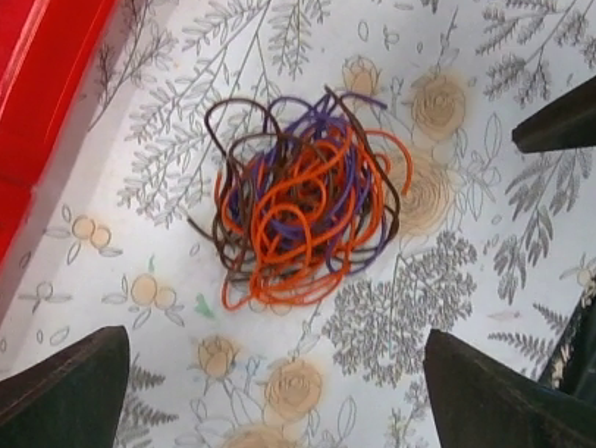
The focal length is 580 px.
What's the distance from my viewpoint to the spot at pixel [33, 281]? -> around 0.239m
Need depth of the spot at pixel [301, 350] from the camera. -> around 0.264m
closest to cam between the spot at pixel [464, 378] and the spot at pixel [50, 207]? -> the spot at pixel [464, 378]
How far does the spot at pixel [15, 97] sit from the spot at pixel [301, 350]? -> around 0.157m
From the camera, how far is the spot at pixel [269, 66]? -> around 0.256m
Let me check the distance from the spot at pixel [50, 207] to the spot at pixel [464, 378]. -> around 0.189m
